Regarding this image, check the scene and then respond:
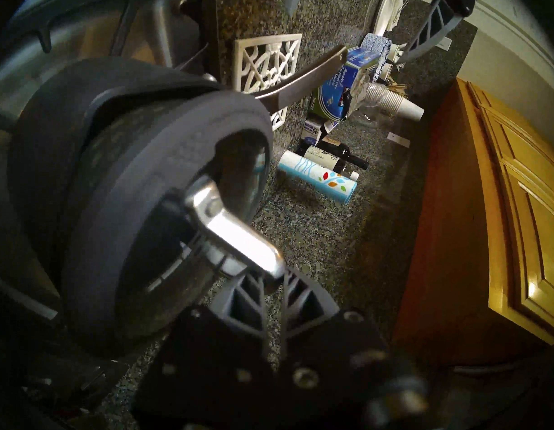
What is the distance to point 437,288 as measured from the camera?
0.42 metres

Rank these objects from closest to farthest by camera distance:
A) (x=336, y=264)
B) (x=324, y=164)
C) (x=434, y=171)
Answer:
(x=336, y=264), (x=324, y=164), (x=434, y=171)

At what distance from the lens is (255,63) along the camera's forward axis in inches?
10.85

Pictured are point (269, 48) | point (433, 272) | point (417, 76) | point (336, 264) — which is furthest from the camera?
point (417, 76)

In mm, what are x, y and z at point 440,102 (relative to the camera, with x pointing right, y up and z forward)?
(939, 639, 1102)

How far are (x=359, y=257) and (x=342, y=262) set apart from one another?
56 millimetres

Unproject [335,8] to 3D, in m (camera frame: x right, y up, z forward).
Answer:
(0.133, 0.462, 0.412)

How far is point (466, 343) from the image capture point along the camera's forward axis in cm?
33.9

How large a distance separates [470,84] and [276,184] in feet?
3.83

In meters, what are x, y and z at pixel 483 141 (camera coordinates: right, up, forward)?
(0.622, 0.219, 0.551)

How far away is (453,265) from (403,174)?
0.53 m

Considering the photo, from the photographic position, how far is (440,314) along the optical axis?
1.206 ft

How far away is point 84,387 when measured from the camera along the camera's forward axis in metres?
0.24

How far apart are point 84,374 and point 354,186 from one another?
64.5 centimetres

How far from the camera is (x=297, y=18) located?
0.32 metres

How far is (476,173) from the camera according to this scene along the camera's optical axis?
1.533 ft

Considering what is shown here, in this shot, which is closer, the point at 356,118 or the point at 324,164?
the point at 324,164

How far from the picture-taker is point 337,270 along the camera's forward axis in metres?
0.57

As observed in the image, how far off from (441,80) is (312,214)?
3.738ft

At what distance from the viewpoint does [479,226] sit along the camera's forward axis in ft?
1.22

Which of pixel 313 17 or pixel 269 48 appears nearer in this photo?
pixel 269 48

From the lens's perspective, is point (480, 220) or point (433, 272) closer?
point (480, 220)

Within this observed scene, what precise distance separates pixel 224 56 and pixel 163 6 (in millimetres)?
95
